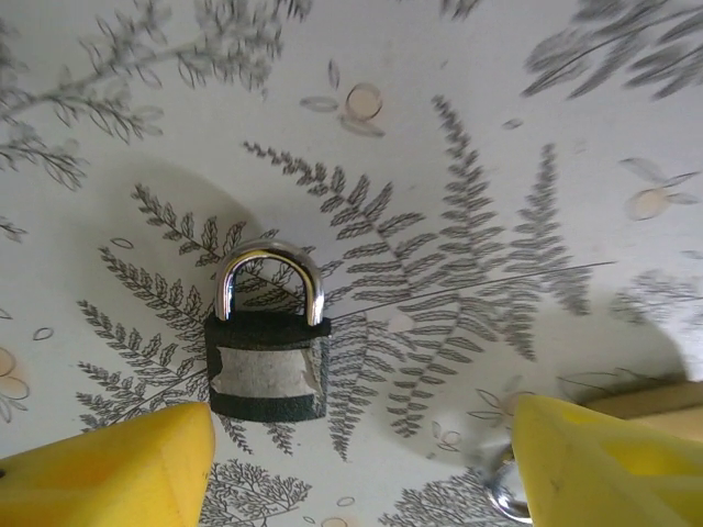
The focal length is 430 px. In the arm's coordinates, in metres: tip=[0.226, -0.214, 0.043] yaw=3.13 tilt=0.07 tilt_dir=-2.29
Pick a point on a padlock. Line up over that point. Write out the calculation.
Padlock: at (266, 349)
Spot straight below the gripper: (357, 346)
Gap right in the picture ≈ -0.022 m
Gap up in the picture ≈ 0.008 m
Picture right, in the arm's axes = (cos(yaw), sin(yaw)) = (cos(3.13), sin(3.13)) = (-1.000, 0.012)
Picture up, in the arm's axes = (-sin(yaw), cos(yaw)) = (-0.012, -1.000)
Move = gap right · picture right + gap up · picture up = -0.022 · (-1.000, 0.012) + 0.008 · (-0.012, -1.000) = (0.022, -0.008) m
Goal = tip + move = (0.226, -0.214) + (0.022, -0.008) = (0.248, -0.222) m
Length of the move = √(0.022² + (-0.008)²) = 0.023 m
Lined up before moving (within 0.02 m)? 0.023 ≥ 0.02, so no
